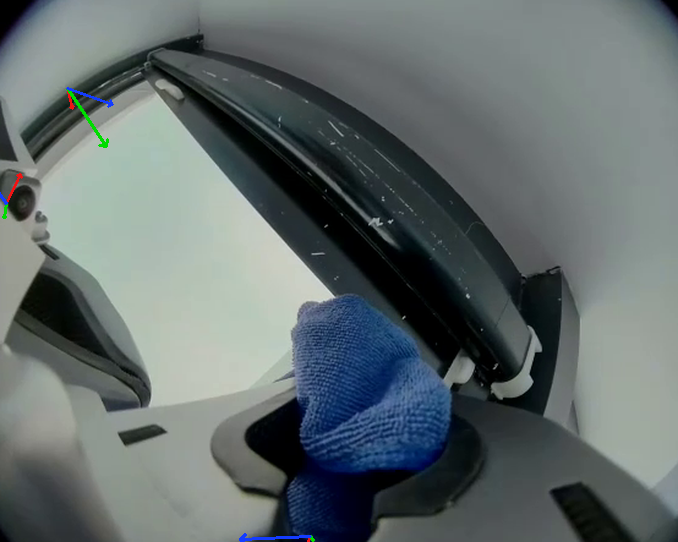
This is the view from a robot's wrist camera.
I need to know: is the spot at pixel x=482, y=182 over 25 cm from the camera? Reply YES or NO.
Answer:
NO
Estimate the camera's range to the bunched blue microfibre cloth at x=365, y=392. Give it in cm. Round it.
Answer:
7
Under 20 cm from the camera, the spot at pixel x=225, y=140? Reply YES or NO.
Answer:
YES
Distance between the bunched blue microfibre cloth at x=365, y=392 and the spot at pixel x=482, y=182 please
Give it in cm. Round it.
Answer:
19
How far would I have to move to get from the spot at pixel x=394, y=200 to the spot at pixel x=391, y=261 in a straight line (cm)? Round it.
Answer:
3
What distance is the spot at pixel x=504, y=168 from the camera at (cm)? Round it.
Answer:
11
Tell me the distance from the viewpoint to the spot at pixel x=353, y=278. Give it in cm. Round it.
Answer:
9
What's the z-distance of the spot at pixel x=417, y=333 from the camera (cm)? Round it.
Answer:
9
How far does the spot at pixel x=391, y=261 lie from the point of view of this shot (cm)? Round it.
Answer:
9
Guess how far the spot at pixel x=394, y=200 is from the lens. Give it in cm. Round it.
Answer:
8
